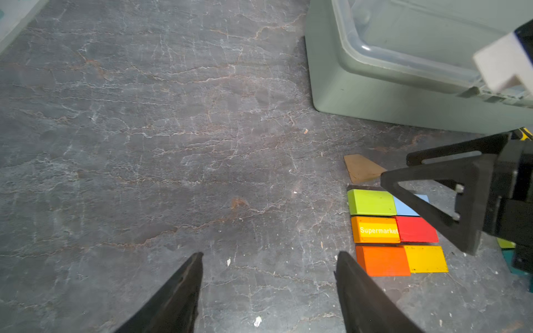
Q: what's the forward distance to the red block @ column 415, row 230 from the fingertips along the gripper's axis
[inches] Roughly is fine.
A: Around 5 in forward.
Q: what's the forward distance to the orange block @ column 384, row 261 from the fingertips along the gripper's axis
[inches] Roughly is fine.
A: Around 3 in forward.
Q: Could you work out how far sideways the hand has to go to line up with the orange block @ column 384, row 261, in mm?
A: Something like 137 mm to the right.
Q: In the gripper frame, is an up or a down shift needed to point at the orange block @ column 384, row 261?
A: It's down.
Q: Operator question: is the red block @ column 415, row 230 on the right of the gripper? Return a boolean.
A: True
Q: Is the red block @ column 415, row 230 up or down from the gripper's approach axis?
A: It's down.
